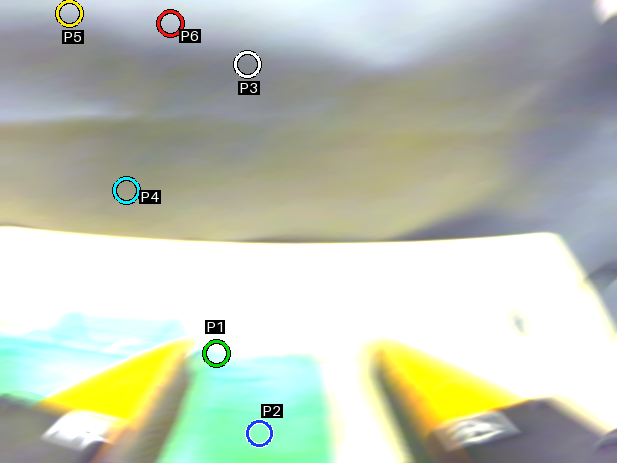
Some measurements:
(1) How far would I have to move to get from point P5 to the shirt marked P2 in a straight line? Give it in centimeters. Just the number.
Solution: 41.3
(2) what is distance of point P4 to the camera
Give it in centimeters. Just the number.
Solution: 31.0
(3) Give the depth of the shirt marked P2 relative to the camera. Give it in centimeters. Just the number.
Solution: 22.8
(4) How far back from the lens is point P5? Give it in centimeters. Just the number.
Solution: 15.6
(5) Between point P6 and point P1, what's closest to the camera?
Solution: point P6
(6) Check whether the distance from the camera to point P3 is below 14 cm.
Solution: nope
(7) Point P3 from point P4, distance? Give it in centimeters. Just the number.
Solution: 19.5
